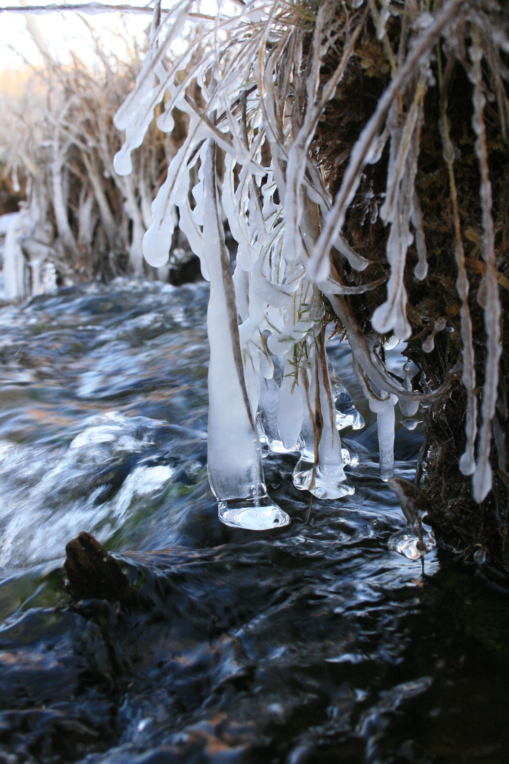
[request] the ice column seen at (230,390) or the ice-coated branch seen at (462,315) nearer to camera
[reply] the ice-coated branch
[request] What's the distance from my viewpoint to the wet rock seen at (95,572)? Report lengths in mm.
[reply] 530 millimeters
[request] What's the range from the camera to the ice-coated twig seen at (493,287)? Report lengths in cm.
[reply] 43.8 centimeters
